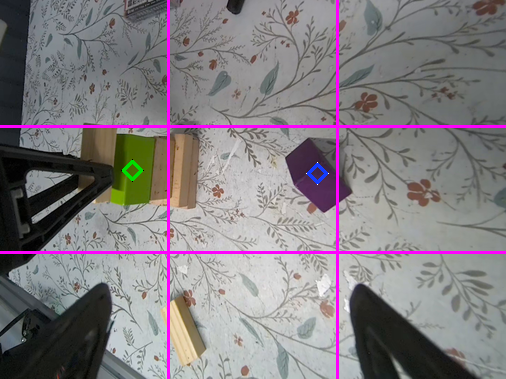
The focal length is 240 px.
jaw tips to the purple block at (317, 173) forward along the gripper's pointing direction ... 10cm
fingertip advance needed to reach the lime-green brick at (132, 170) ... 13cm
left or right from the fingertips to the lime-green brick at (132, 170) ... left
